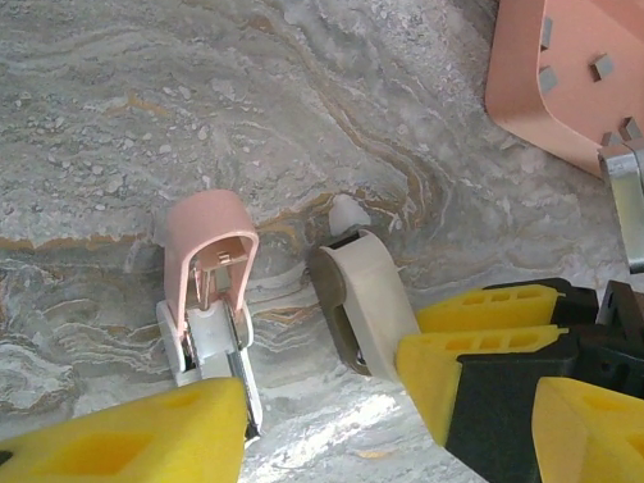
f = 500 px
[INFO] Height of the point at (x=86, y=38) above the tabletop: 0 mm.
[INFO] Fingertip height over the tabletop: 126 mm.
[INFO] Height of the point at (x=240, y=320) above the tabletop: 24 mm.
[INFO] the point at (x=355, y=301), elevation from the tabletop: 29 mm.
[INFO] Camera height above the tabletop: 205 mm.
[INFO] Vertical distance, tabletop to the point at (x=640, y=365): 118 mm.
